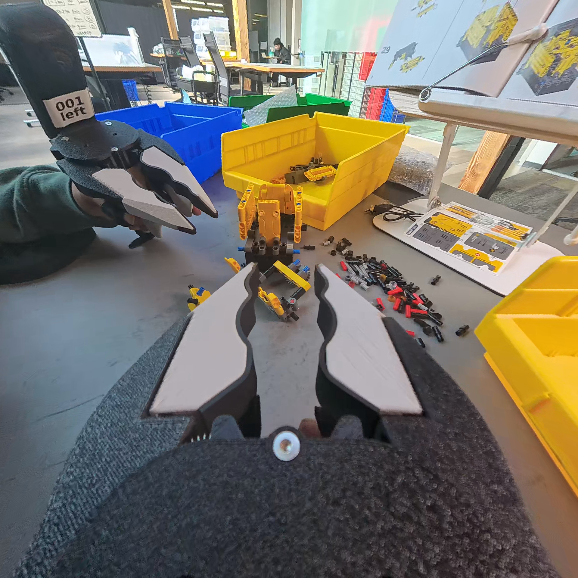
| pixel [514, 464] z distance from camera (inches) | 6.4 |
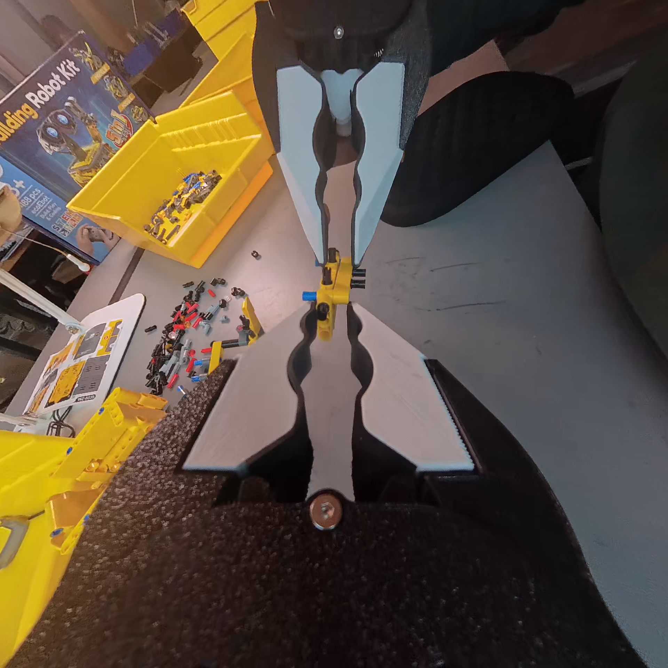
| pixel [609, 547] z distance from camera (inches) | 4.7 |
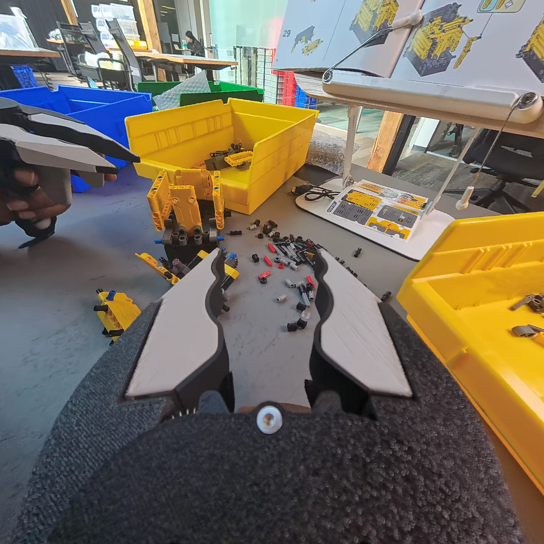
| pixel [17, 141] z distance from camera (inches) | 6.8 |
